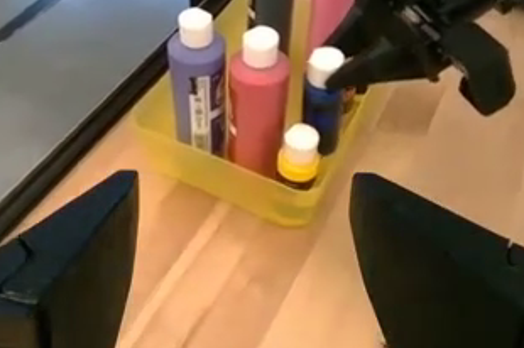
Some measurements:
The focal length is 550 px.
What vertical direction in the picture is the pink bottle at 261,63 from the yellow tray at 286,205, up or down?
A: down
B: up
B
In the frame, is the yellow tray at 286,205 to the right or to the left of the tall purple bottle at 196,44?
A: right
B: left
A
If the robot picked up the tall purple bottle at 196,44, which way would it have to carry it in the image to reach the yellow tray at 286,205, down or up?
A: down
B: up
A
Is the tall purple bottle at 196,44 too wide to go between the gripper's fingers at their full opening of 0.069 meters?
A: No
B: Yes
A
